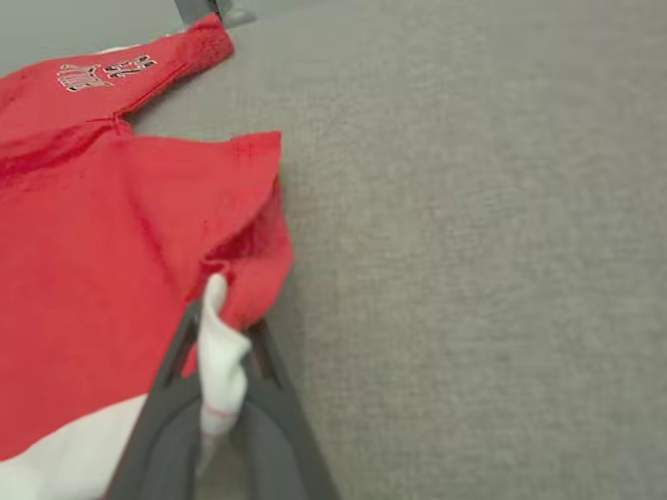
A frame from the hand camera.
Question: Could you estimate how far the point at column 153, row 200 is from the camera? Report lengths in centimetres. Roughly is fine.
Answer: 18 centimetres.

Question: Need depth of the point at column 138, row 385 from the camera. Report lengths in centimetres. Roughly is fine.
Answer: 14 centimetres.

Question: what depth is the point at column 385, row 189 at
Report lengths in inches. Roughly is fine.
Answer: 8 inches.

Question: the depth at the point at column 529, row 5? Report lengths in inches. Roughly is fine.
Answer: 10 inches.

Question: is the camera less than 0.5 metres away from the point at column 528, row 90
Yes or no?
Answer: Yes.

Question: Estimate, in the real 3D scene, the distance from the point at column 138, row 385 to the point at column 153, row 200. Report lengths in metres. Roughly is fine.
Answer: 0.07 metres.

